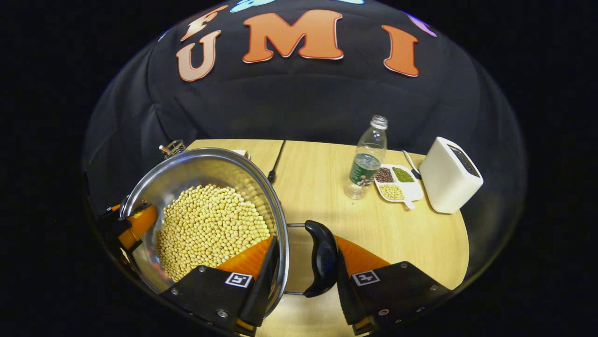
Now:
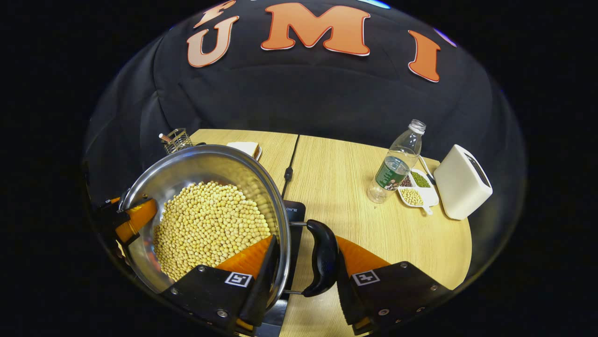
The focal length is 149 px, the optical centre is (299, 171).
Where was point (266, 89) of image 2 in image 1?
[251, 100]
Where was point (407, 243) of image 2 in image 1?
[388, 239]
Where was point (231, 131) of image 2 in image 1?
[224, 141]
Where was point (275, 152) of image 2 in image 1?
[262, 157]
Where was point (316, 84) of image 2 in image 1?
[297, 92]
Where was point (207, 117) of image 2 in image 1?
[202, 128]
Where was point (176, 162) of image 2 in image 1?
[173, 166]
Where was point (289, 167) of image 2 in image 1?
[273, 170]
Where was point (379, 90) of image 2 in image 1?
[358, 91]
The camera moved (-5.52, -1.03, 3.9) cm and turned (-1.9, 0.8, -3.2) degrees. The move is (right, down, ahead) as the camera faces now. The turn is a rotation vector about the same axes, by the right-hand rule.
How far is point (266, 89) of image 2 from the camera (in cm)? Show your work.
Match in image 1: (251, 100)
Lens distortion: too large to triangulate
Depth ~ 44.4 cm
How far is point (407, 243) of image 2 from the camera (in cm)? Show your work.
Match in image 1: (388, 239)
Lens distortion: too large to triangulate
Depth ~ 22.7 cm
